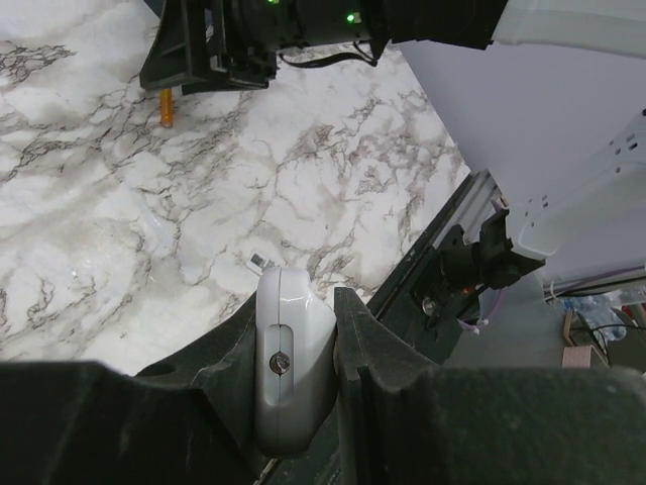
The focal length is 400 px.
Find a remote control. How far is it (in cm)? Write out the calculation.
Pixel: (293, 369)
Endpoints: (296, 269), (296, 453)
Size in pixels = 453 − 269 = 184 px
Real size ≈ 4.4 cm
Depth = focal length × real size ÷ size in pixels = 400 × 4.4 ÷ 184 = 9.6 cm
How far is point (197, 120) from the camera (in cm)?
40.9
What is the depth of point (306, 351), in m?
0.10
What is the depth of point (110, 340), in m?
0.30
